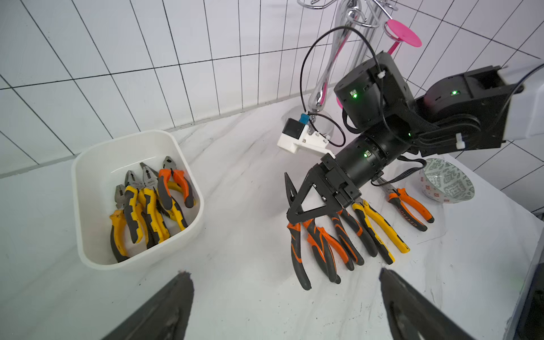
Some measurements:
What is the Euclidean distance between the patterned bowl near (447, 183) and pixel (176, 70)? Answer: 71.8 centimeters
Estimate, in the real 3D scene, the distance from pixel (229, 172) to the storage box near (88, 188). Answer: 24.7 centimeters
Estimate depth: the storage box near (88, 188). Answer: 33.7 centimeters
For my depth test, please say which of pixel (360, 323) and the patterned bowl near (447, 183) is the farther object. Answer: The patterned bowl near (447, 183)
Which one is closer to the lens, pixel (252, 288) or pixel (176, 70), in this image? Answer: Pixel (252, 288)
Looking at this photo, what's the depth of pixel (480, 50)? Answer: 51.9 centimeters
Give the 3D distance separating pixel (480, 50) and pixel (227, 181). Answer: 74.6 centimeters
